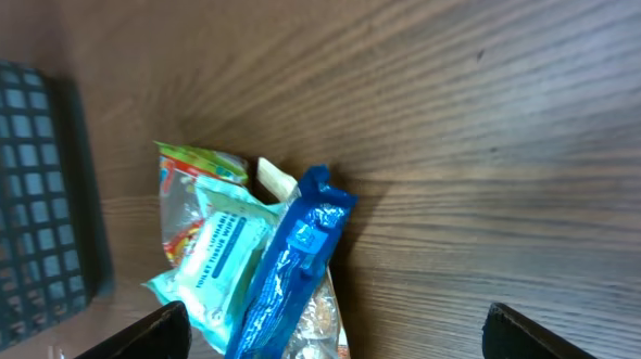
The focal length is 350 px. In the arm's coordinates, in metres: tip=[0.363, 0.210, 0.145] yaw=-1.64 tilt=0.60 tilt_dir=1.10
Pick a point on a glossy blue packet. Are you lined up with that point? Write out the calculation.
Glossy blue packet: pixel (290, 271)
Spot straight below the gripper: (467, 205)
Offset right in the image ≈ -0.095 m
Offset up in the image ≈ -0.046 m
Image right, in the arm's axes = (cos(yaw), sin(yaw)) = (cos(-1.64), sin(-1.64)) = (-0.069, -0.998)
Image up, in the arm's axes = (-sin(yaw), cos(yaw)) = (0.998, -0.069)
Move = offset right * image right + offset up * image up = -0.095 * (-0.069, -0.998) + (-0.046) * (0.998, -0.069) = (-0.039, 0.098) m
Goal = tip + move = (0.363, 0.210) + (-0.039, 0.098) = (0.324, 0.308) m
Length of the move = sqrt((-0.039)^2 + 0.098^2) = 0.105 m
Lined up (within 0.02 m)? 0.105 >= 0.02, so no
